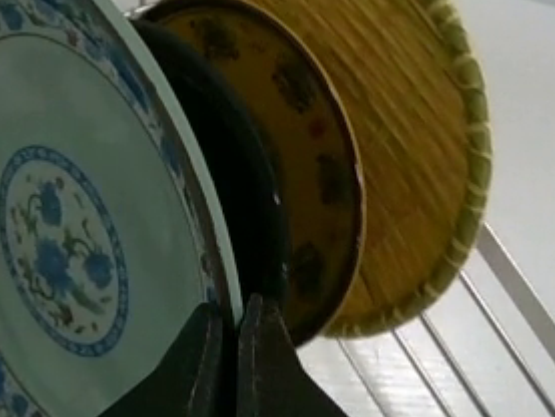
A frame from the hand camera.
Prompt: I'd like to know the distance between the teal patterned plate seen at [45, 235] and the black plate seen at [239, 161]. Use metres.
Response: 0.083 m

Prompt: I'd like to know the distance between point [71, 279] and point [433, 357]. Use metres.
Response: 0.264 m

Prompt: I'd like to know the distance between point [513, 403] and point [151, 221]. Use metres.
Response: 0.305 m

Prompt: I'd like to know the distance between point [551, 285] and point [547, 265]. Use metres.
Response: 0.012 m

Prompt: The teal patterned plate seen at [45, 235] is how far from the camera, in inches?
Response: 7.6 in

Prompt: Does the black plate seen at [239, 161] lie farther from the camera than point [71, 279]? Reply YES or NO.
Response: YES

